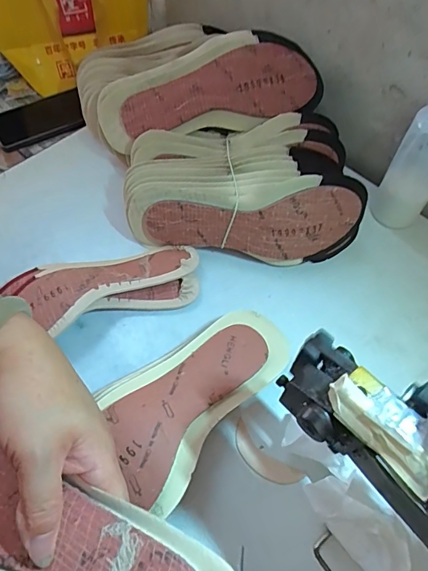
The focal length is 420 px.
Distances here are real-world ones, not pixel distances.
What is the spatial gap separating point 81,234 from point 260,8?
1.270 ft

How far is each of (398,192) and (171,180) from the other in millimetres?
262

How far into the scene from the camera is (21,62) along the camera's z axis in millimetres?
663

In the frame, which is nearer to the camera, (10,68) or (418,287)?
(418,287)

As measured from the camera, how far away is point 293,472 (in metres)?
0.378

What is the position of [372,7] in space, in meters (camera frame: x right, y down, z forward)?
(0.170, -0.298, 0.450)

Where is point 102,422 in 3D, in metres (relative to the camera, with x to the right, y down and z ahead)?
(-0.067, 0.082, 0.252)

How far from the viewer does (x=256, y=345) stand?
1.333 ft

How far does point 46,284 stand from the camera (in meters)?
0.436

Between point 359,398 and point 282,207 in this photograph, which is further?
point 282,207

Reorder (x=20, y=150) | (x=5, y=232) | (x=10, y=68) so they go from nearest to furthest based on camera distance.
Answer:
(x=5, y=232) < (x=20, y=150) < (x=10, y=68)

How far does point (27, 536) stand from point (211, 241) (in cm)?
32.8

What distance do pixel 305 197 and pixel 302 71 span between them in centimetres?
17.7

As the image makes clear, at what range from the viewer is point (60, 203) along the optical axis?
0.570 meters

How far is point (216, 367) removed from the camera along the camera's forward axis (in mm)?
387

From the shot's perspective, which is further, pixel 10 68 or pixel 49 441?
pixel 10 68

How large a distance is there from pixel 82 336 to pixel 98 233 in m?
0.172

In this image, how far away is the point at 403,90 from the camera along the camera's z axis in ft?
1.581

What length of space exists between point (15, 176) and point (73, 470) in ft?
1.505

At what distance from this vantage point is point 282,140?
1.600ft

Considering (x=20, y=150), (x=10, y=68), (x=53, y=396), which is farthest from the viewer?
(x=10, y=68)

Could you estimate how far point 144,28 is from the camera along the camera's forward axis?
0.671 m

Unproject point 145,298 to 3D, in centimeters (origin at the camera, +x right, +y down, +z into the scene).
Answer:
(-7.5, 1.5, 46.0)
